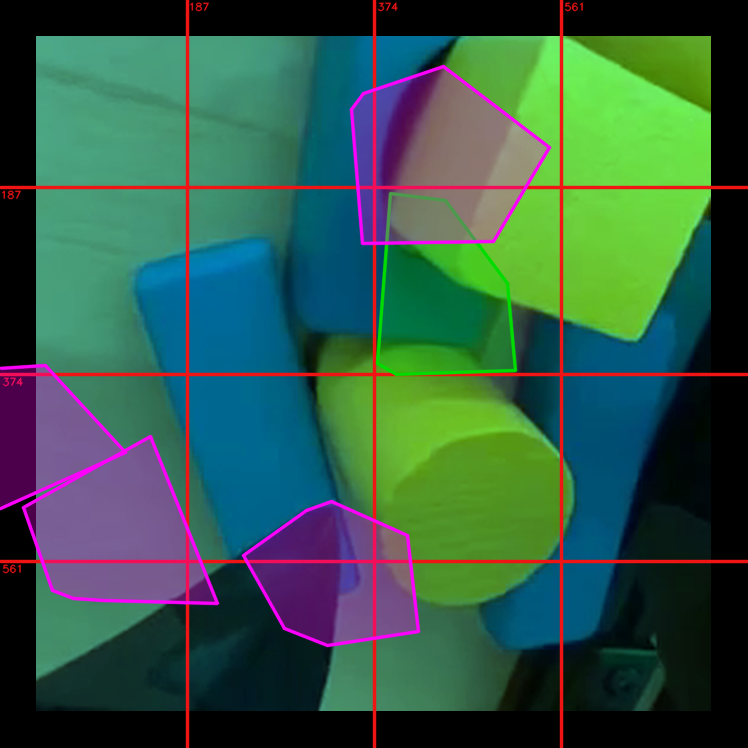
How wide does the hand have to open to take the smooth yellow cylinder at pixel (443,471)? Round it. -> 3 cm
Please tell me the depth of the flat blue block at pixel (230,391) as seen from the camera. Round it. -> 15 cm
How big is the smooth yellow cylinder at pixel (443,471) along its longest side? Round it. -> 5 cm
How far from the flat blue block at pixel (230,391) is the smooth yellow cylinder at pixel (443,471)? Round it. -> 5 cm
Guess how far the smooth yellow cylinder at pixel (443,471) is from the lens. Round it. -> 11 cm
